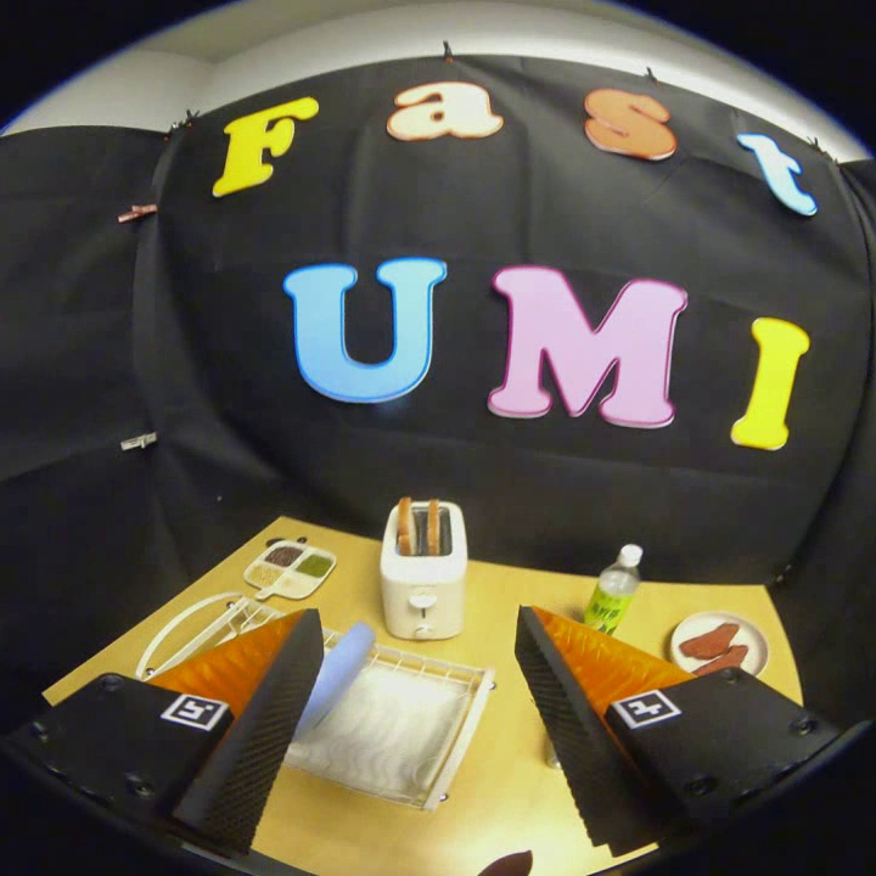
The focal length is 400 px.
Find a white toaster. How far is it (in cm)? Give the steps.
Position in the image: (425, 576)
Edges: (380, 570), (465, 570)
Span in the image = 465 - 380 = 85 px
Real span ≈ 11.3 cm
Distance from the camera = focal length · real span / span in the image = 400 · 11.3 / 85 = 53.2 cm
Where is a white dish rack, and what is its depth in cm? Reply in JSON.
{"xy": [387, 743], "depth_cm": 34.8}
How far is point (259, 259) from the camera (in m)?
0.73
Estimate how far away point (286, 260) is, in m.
0.71
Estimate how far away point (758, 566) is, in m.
0.67
